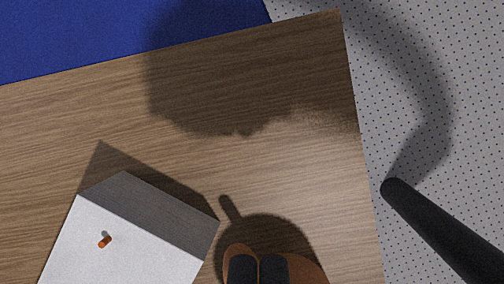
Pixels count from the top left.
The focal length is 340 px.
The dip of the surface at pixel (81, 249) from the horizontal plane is 0°.
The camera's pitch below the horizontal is 80°.
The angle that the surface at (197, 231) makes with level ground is 90°.
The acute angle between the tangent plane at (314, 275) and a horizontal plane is 90°.
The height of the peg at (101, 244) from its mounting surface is 0.3 inches.
